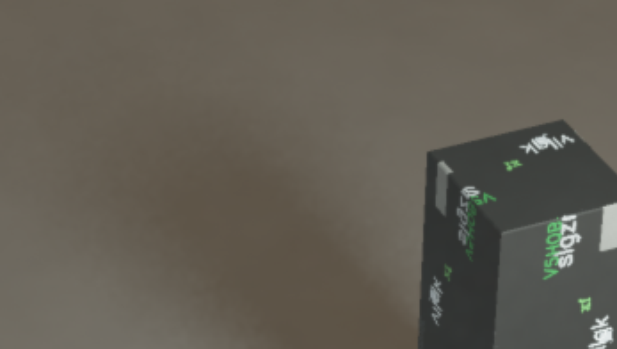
Measured from the camera, the box at (521,344) is 4.1 ft away.
Of the surface at (459,316) and the surface at (349,234), the camera is closer to the surface at (459,316).
Measured point to point, the surface at (408,317) and the box at (521,344) are 0.8 ft apart.
